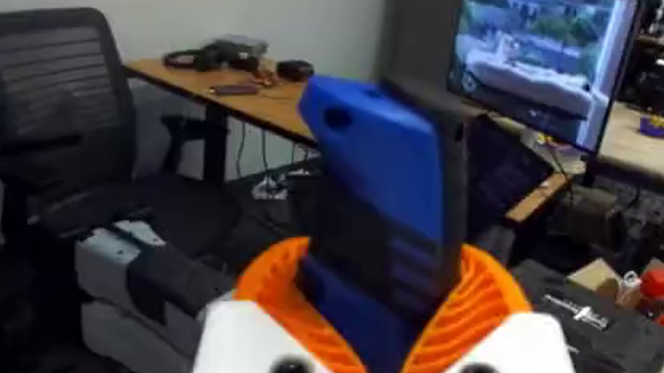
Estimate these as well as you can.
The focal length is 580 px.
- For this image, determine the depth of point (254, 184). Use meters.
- Point (254, 184) has a depth from the camera of 2.89 m.
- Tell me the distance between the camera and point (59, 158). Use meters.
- Along the camera's viewing axis, point (59, 158) is 1.74 m out.
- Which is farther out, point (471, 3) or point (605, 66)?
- Of the pair point (471, 3) and point (605, 66), the one farther out is point (471, 3).
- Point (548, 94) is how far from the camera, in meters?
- As far as I can tell, point (548, 94) is 1.35 m from the camera.
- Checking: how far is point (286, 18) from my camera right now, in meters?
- The range from the camera to point (286, 18) is 2.71 m.
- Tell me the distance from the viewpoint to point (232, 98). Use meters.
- The depth of point (232, 98) is 1.86 m.
